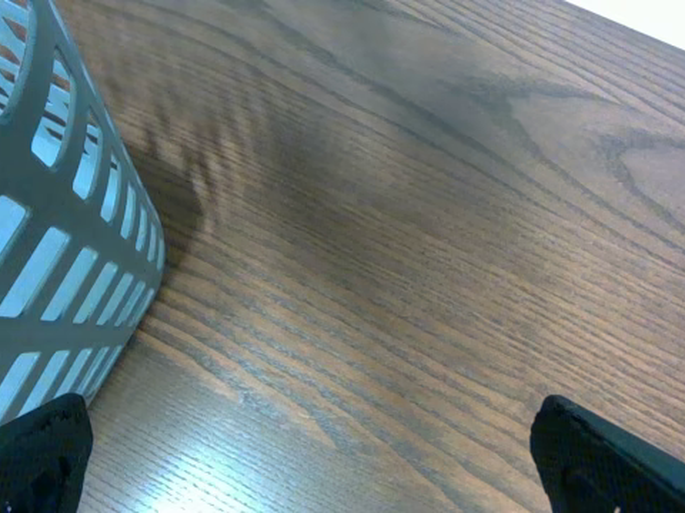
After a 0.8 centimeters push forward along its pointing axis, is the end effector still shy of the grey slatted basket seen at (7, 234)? Yes
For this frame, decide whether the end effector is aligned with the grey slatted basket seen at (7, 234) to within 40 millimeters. No
